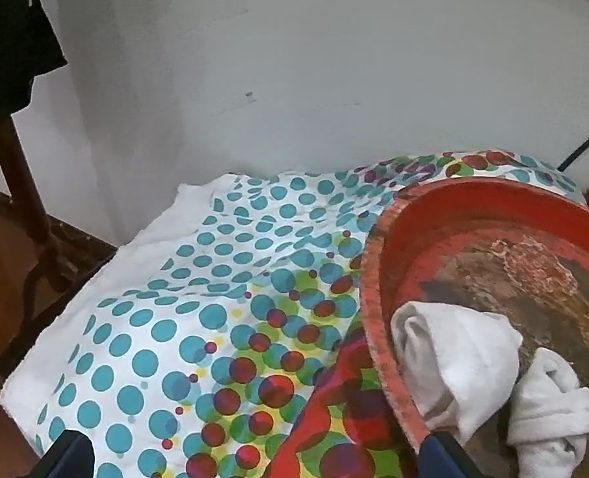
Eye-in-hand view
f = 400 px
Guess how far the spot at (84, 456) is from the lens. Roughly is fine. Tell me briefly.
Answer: Somewhere near 8 cm.
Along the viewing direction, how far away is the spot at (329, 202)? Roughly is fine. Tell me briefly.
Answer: Depth: 55 cm.
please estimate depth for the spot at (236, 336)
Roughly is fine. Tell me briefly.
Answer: Depth: 33 cm.
